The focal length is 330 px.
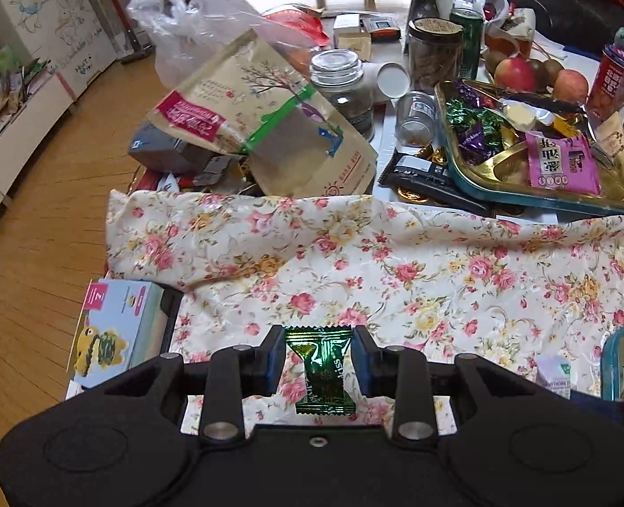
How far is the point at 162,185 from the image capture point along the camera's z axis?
1.388 ft

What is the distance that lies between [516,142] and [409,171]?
0.137m

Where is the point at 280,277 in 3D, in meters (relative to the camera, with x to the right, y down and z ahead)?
(-0.033, 0.026, 0.353)

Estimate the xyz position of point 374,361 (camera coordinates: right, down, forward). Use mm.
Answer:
(21, 36, 105)

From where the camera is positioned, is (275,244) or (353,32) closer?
(275,244)

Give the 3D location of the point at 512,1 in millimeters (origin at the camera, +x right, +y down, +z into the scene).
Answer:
(552, -703, 588)

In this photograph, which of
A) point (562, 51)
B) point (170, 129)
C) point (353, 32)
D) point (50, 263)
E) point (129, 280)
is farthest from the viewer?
point (50, 263)

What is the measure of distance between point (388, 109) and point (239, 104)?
236mm

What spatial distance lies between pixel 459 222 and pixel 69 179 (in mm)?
1445

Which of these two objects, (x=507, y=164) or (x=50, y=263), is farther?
(x=50, y=263)

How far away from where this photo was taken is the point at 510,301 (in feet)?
0.962

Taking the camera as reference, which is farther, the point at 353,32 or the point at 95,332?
the point at 353,32

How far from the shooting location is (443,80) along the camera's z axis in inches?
14.90

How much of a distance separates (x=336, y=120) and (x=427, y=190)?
13.9cm

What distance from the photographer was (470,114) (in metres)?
0.325

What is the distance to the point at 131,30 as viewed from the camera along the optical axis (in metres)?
1.599

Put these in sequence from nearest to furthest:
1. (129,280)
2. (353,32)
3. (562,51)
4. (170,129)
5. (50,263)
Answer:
(170,129) < (129,280) < (353,32) < (562,51) < (50,263)

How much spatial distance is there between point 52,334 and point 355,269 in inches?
36.78

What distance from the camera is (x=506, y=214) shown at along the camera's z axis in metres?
0.331

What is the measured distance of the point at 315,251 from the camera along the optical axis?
0.346 m

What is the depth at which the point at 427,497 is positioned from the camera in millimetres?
42

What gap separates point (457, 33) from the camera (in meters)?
0.360

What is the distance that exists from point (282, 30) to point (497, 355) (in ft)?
1.480
